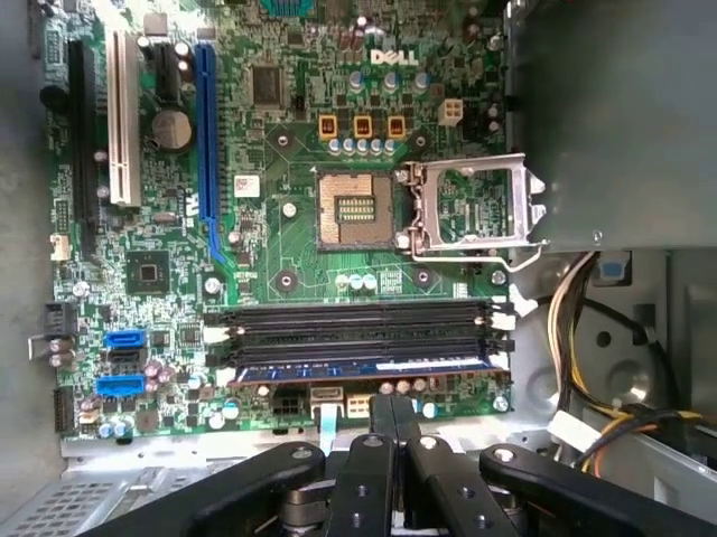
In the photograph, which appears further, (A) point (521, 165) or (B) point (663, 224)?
(A) point (521, 165)

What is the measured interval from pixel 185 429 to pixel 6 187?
5.68 inches

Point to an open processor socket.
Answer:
(356, 209)

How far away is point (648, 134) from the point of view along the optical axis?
6.09 inches

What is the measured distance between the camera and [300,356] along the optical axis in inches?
9.26

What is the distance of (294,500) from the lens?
101 millimetres

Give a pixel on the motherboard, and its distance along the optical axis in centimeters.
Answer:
(281, 214), 23.7 centimeters

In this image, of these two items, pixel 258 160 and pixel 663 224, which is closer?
pixel 663 224

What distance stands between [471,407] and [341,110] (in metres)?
0.180

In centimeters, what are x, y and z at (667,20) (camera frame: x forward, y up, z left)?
(14.5, 8.4, -10.2)

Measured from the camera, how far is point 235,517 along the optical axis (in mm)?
90

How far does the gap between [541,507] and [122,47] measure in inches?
10.02

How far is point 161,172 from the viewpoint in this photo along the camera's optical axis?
0.754 ft

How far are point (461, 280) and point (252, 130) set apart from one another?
139 millimetres

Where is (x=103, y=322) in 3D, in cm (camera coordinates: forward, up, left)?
(22.9, -2.6, 13.3)

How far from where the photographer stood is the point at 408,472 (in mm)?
109

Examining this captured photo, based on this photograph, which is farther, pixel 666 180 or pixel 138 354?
pixel 138 354

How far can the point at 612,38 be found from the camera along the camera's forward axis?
0.171 metres

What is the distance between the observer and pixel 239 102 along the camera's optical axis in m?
0.233
